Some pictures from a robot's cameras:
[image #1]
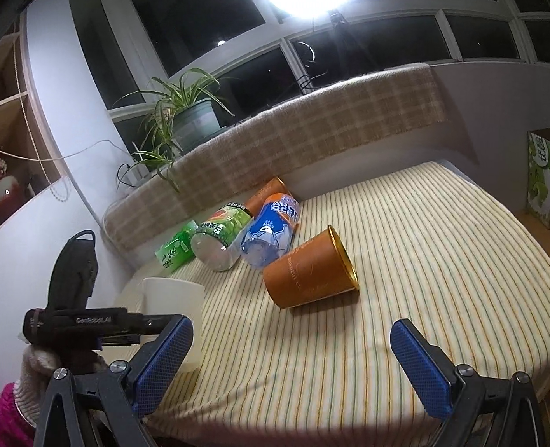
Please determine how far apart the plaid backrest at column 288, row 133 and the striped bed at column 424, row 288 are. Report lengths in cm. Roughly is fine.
37
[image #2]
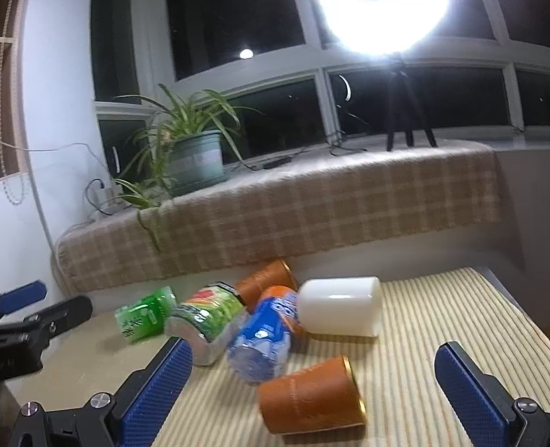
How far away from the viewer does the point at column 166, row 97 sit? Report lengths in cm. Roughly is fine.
118
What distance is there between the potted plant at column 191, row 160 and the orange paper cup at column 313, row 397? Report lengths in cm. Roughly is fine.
53
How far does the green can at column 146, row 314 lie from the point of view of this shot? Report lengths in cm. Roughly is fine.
45
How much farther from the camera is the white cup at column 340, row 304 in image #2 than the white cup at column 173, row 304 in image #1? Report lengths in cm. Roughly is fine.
11
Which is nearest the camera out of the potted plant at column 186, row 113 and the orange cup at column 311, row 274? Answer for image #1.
orange cup
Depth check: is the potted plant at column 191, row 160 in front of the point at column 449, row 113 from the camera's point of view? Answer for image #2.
yes
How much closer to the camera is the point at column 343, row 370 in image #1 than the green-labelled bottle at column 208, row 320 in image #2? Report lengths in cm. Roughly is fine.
18
